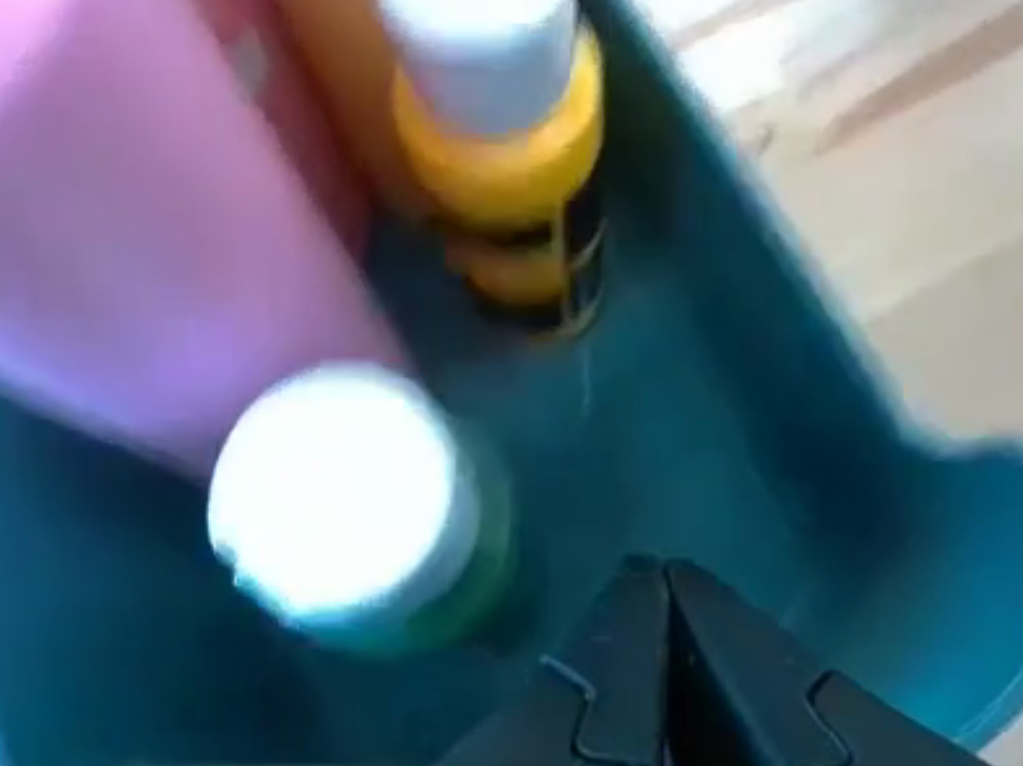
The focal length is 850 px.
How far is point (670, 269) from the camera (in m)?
0.196
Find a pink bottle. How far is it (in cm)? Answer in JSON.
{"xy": [11, 165], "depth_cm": 6.9}
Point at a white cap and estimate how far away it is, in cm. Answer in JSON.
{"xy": [480, 32], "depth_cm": 10.7}
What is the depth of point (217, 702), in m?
0.155
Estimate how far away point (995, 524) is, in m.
0.123
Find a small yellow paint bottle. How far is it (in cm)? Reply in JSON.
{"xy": [498, 89], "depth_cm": 11.5}
